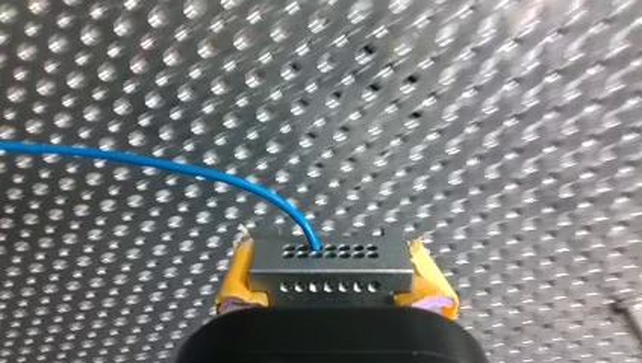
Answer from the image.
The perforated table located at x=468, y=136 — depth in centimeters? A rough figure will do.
25 centimetres, roughly.
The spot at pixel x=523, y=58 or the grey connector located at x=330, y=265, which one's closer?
The grey connector located at x=330, y=265 is nearer.
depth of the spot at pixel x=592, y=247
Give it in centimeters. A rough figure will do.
The spot at pixel x=592, y=247 sits about 28 centimetres away.
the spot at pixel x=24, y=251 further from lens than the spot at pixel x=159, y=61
Yes.
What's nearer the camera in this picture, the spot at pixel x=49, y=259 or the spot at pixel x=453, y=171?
The spot at pixel x=453, y=171 is nearer the lens.
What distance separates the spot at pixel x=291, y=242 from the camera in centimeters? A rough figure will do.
The camera is 13 centimetres from the spot at pixel x=291, y=242.
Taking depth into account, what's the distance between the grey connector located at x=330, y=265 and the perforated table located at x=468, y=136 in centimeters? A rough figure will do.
16 centimetres
